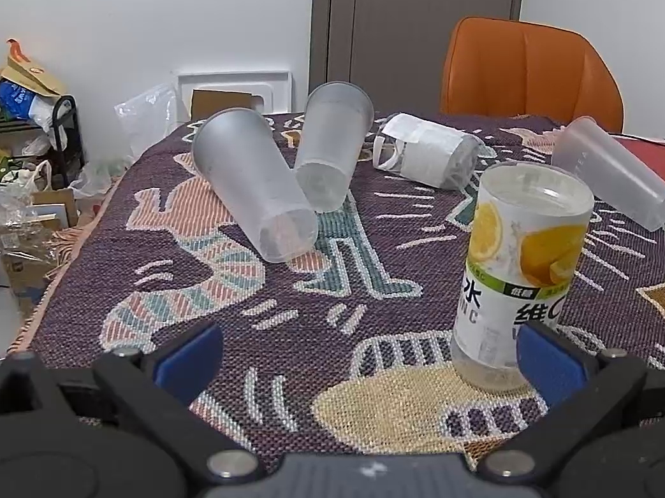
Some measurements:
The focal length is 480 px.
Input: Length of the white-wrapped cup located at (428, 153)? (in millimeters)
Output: Probably 110 mm.
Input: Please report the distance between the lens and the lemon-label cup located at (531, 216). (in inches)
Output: Somewhere near 8.4 in.
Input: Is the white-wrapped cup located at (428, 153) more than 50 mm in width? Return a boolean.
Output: True
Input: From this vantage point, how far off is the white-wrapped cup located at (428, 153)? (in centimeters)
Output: Maybe 49.3 cm.
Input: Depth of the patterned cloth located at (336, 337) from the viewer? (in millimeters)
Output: 310 mm or so.
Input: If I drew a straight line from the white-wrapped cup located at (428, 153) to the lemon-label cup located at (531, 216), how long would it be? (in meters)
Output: Around 0.286 m.
